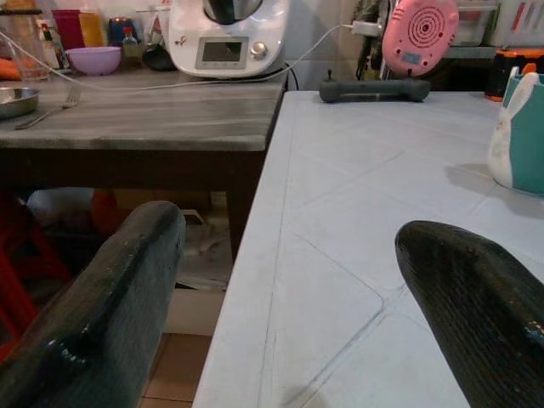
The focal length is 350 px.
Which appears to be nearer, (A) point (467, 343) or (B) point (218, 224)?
(A) point (467, 343)

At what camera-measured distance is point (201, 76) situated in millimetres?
809

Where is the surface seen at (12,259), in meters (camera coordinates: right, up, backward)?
(-0.694, -0.150, -0.910)

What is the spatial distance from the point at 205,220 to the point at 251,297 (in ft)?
2.980

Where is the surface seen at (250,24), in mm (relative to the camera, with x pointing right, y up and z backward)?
(-56, 420, -807)

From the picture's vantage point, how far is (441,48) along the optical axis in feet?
2.167

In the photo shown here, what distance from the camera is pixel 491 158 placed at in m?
0.323

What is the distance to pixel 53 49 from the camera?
96.9 cm

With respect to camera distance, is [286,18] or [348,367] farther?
[286,18]

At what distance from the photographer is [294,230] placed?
0.271 m

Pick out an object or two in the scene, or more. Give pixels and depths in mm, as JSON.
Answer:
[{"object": "mug", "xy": [520, 128], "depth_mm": 289}]

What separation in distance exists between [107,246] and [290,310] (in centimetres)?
14.5

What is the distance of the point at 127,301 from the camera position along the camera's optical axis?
0.063 m

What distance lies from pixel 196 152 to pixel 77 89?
1.660ft

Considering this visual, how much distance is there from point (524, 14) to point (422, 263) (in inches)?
32.28

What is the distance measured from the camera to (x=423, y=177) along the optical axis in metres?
0.355

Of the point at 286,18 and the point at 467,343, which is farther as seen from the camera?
the point at 286,18

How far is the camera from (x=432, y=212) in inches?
11.53
